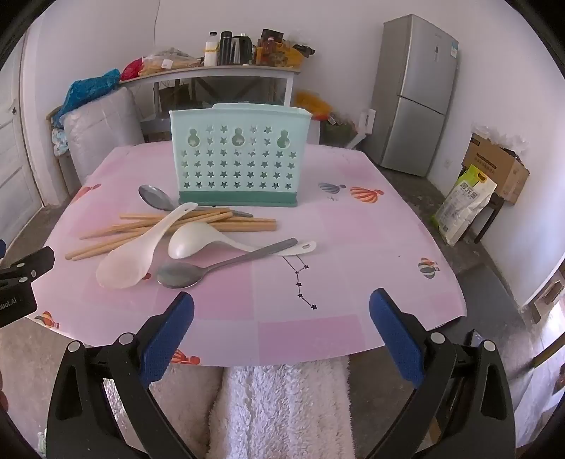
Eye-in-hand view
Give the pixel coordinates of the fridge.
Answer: column 413, row 95
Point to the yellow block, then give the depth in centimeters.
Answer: I don't see the yellow block anywhere in the frame.
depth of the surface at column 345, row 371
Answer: It's 18.5 centimeters away.
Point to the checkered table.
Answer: I'd need a view that shows the checkered table, and this one doesn't.
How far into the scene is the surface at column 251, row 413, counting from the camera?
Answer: 13.4 centimeters or so.
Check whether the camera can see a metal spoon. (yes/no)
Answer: Yes
